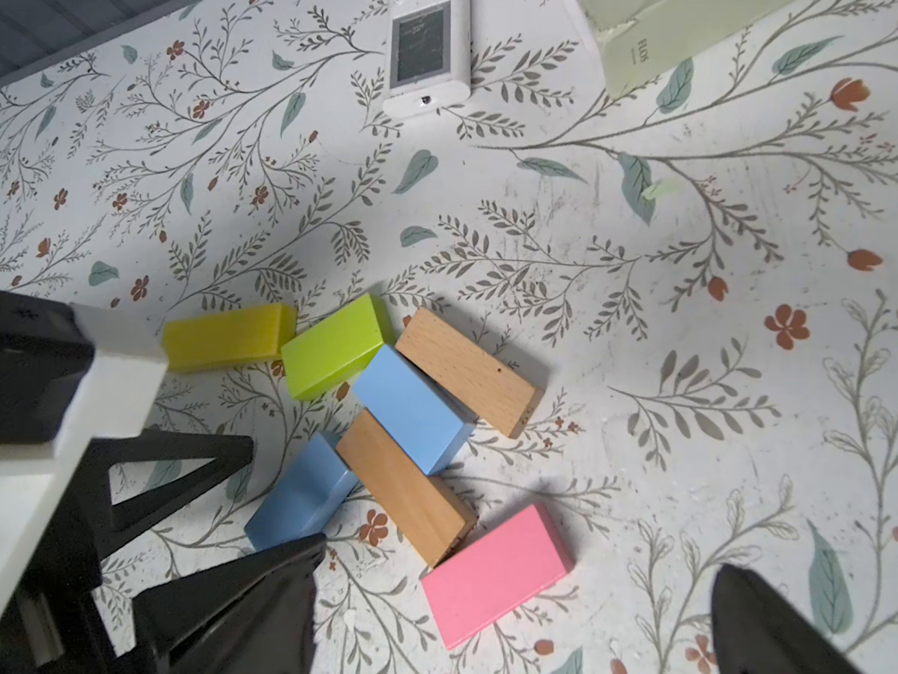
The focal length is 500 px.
Sighting down the gripper, is the pink block near (496, 571) within 4 centimetres of that line? True or false? False.
How far is it, along the gripper's heading, from the fingertips to the pink block near (496, 571), in centimeters? Roughly 8.1 centimetres ahead of the tips.
